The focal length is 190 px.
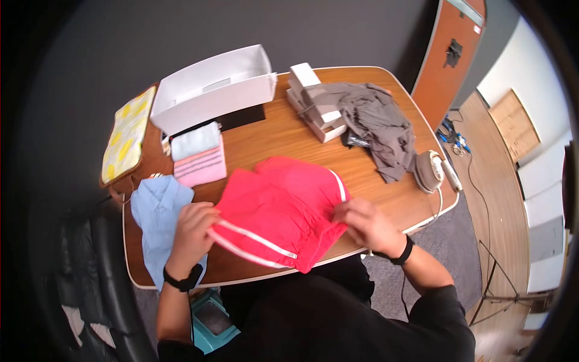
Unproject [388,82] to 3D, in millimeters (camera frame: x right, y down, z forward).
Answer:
(427, -477, 670)

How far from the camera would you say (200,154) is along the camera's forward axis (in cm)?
51.8

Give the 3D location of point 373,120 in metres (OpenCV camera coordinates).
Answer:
(0.236, -0.201, 0.503)

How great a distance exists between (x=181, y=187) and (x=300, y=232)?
37.0 cm

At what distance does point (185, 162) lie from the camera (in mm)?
518

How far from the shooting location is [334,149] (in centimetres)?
55.6

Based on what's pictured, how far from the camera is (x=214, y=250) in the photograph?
47.6 cm

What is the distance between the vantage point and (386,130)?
503 millimetres

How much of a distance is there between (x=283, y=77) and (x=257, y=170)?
42.7 cm

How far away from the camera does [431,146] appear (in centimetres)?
59.5

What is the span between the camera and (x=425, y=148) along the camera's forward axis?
0.606 meters

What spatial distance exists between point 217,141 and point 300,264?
1.427 feet

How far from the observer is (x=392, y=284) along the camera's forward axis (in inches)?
39.77

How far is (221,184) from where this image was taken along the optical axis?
515 mm

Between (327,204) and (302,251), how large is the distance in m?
0.130

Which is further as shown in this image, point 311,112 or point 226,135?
point 226,135

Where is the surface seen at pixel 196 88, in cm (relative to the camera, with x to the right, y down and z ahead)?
(-37.1, -36.8, 54.8)

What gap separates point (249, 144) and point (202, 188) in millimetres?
202

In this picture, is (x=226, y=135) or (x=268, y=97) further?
(x=226, y=135)

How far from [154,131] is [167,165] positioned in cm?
12.3
